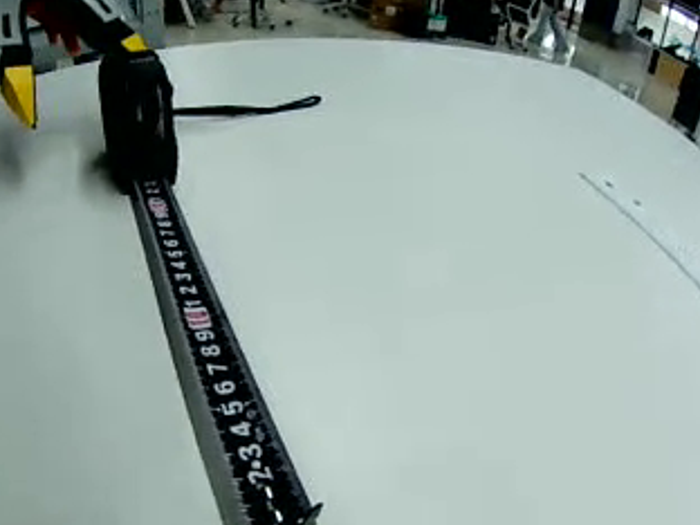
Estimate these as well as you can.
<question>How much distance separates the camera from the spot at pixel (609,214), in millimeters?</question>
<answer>about 381 mm</answer>
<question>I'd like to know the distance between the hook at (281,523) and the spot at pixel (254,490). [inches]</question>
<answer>about 0.6 in</answer>
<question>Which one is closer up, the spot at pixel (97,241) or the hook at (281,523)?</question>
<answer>the hook at (281,523)</answer>
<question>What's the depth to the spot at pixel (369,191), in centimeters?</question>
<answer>about 32.6 cm</answer>
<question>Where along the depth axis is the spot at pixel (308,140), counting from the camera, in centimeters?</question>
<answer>about 37.8 cm</answer>
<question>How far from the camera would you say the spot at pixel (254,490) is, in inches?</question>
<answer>about 5.5 in</answer>
